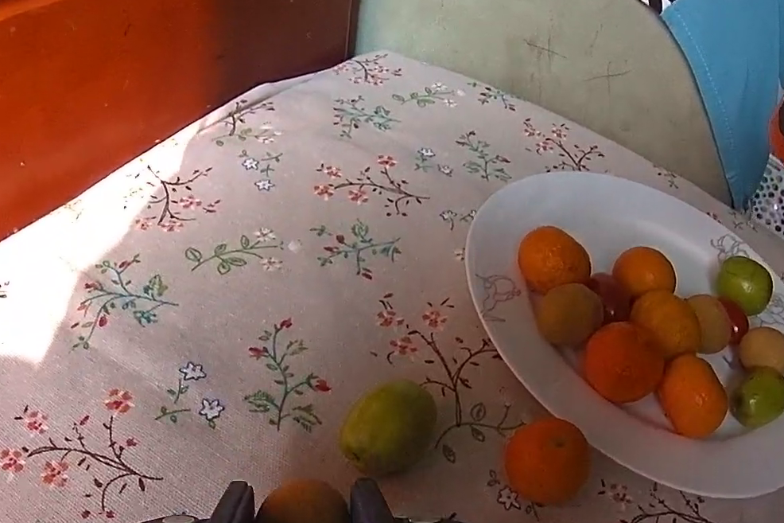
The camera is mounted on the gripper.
<question>Nearer to camera: the plate, or the green fruit at (387, 431)? Answer in a sentence.</question>
<answer>The nearer to the camera, of the plate and the green fruit at (387, 431), is the green fruit.</answer>
<question>how wide the green fruit at (387, 431) is? Answer in a sentence.</question>
<answer>The width of the green fruit at (387, 431) is 1.4 inches.</answer>
<question>Guess how far the blue cover at (741, 25) is from the lens. Answer in a sentence.</question>
<answer>The camera sees the blue cover at (741, 25) at a depth of 9.7 inches.</answer>
